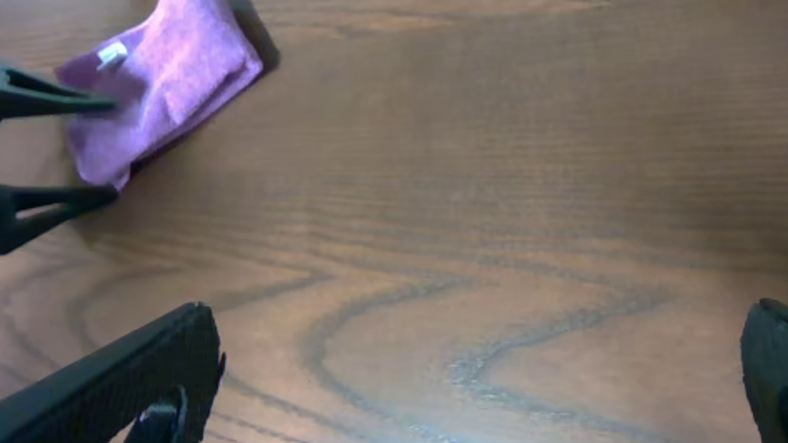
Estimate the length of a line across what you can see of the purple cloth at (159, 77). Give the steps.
True span ~ 15.9 cm
Edge pixels: (69, 142), (234, 24)
Span in the image = sqrt((234 - 69)**2 + (142 - 24)**2) = 203 px
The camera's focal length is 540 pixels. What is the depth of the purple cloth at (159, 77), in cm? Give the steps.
Depth = focal length * true span / span in the image = 540 * 15.9 / 203 = 42.3 cm
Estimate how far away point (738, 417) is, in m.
0.23
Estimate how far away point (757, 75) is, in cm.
28.9
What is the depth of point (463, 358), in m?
0.28
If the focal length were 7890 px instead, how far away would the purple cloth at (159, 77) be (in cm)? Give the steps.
Depth = focal length * true span / span in the image = 7890 * 15.9 / 203 = 618.0 cm
